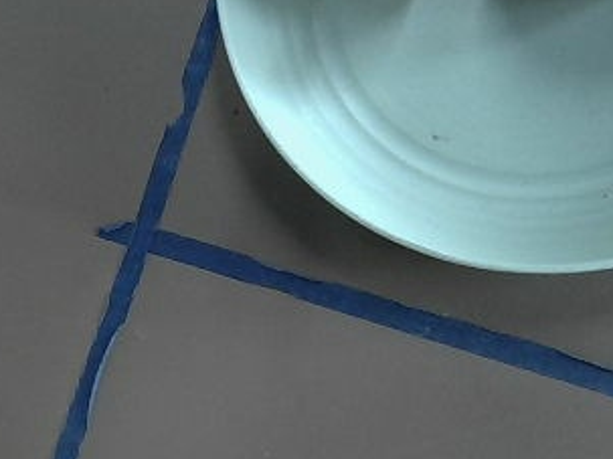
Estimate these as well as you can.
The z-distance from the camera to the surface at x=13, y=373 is 36.0 centimetres.
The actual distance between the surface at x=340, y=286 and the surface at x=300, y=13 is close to 10.1 centimetres.
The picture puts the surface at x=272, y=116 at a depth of 33.1 centimetres.
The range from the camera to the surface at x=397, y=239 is 31.4 centimetres.
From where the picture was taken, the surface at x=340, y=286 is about 34.6 centimetres away.
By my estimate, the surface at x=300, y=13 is 35.0 centimetres from the camera.
